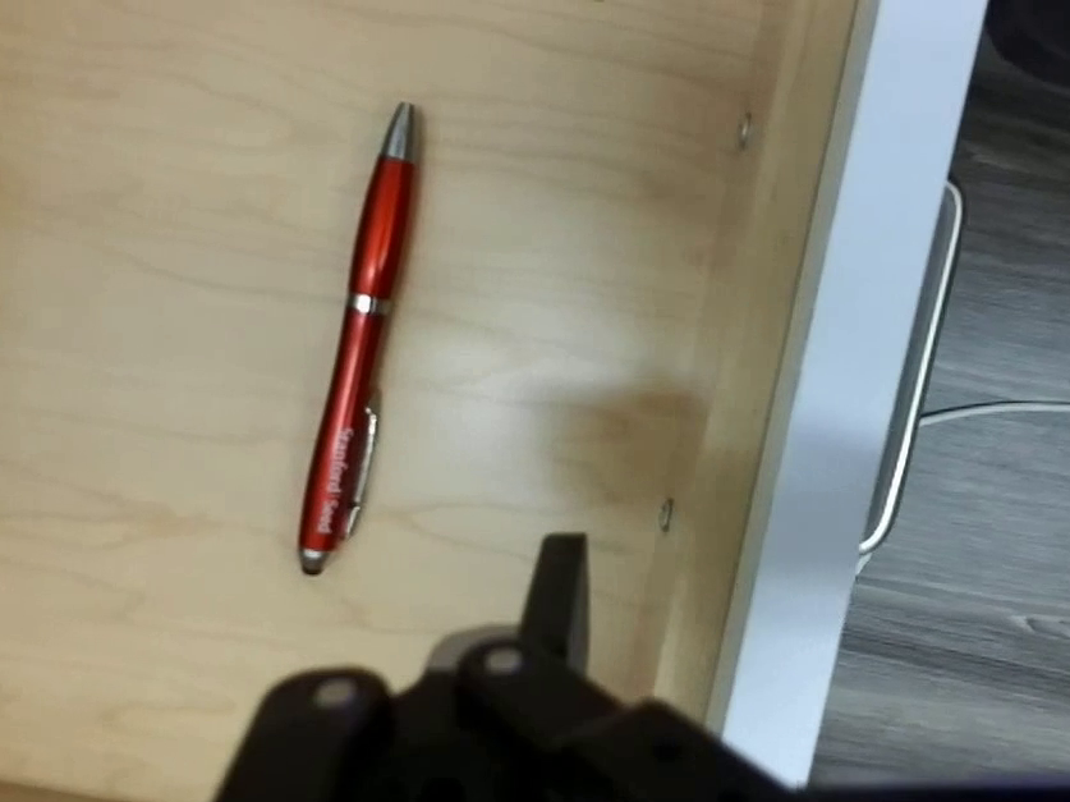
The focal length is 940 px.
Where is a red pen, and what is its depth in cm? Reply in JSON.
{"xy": [344, 449], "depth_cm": 27.0}
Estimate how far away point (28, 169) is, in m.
0.258
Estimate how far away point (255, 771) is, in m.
0.094
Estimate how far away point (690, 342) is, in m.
0.274
